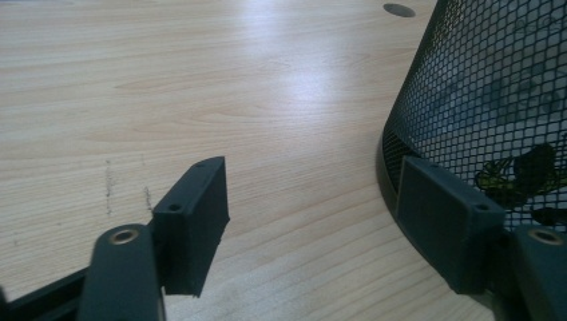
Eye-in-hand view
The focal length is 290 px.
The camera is 15.4 cm above the work surface.
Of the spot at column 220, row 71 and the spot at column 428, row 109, the spot at column 220, row 71 is lower.
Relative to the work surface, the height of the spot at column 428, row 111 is 5.7 cm.
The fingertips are 6.6 cm off the work surface.
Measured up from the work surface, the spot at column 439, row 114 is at 6.1 cm.
